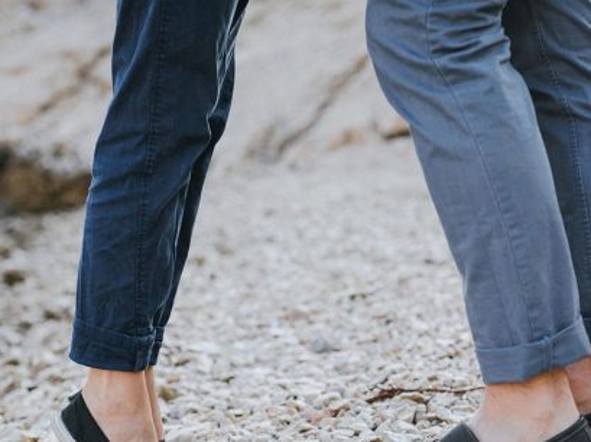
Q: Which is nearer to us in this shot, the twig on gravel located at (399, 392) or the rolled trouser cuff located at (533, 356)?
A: The rolled trouser cuff is nearer.
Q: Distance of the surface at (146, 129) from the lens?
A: Estimated at 1.49 metres.
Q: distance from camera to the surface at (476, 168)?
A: It's about 1.43 metres away.
